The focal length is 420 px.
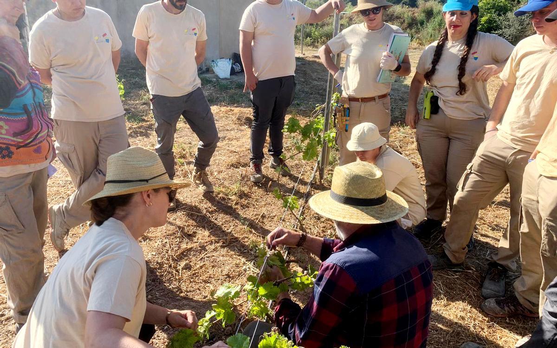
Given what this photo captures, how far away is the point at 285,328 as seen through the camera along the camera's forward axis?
2162 mm

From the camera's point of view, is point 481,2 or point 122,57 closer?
point 122,57

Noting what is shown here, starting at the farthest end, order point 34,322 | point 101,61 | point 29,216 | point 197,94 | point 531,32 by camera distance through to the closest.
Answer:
point 531,32 → point 197,94 → point 101,61 → point 29,216 → point 34,322

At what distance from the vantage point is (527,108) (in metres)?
2.98

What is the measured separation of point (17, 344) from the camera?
1848 mm

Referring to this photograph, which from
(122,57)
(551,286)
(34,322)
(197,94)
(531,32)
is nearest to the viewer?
(34,322)

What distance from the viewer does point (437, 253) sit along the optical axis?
3877 mm

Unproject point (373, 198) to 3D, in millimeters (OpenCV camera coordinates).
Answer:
(451, 117, 2002)

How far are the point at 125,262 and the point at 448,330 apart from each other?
2423mm

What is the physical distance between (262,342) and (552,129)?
7.38 feet

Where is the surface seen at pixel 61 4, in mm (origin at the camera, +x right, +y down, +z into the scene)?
(-1613, -1261, 3158)

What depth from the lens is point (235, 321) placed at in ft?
9.85

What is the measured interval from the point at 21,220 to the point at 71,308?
4.63 feet

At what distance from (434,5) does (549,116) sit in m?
21.5

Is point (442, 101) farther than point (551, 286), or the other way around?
point (442, 101)

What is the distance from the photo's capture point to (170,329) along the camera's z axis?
9.75ft

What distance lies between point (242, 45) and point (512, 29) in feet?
38.7

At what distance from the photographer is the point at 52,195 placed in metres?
4.71

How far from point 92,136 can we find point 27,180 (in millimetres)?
784

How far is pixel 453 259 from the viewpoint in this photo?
3627mm

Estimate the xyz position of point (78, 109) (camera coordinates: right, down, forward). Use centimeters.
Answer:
(-159, -51, 337)

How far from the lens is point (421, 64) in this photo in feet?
12.5

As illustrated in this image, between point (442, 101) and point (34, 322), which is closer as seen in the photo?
point (34, 322)
